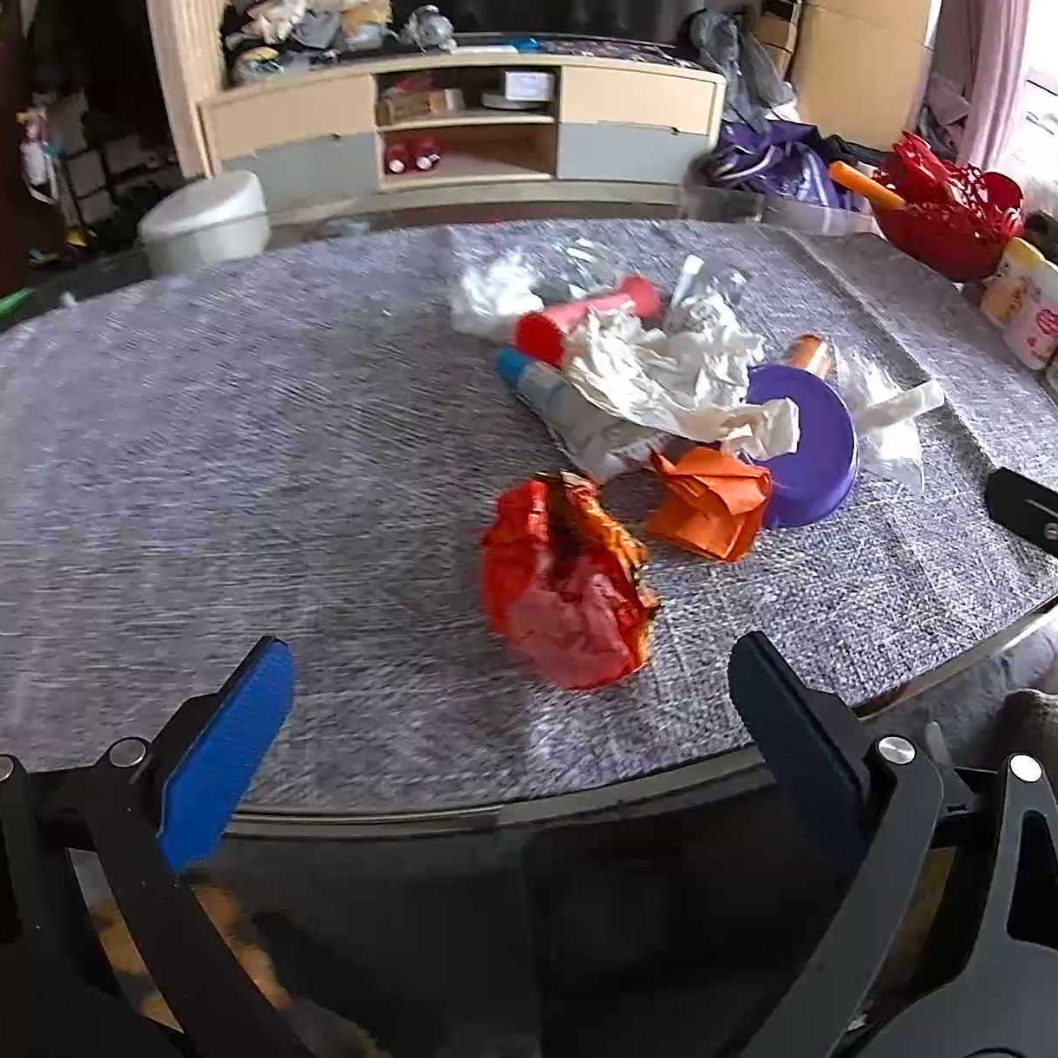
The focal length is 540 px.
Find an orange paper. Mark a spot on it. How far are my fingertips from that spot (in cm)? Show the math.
Where the fingertips would meet: at (515, 628), depth ~ 13.1 cm
Orange paper: at (715, 496), depth ~ 18.5 cm
Forward = object depth - fingertip depth = 18.5 - 13.1 = 5.4 cm
Right of the fingertips ~ 7.2 cm
Down from the fingertips ~ -3.2 cm
Straight-line distance = sqrt(forward**2 + right**2 + down**2) = sqrt(5.4**2 + 7.2**2 + (-3.2)**2) = 9.6 cm
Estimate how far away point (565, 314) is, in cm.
25.0
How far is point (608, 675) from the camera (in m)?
0.153
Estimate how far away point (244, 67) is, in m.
1.049
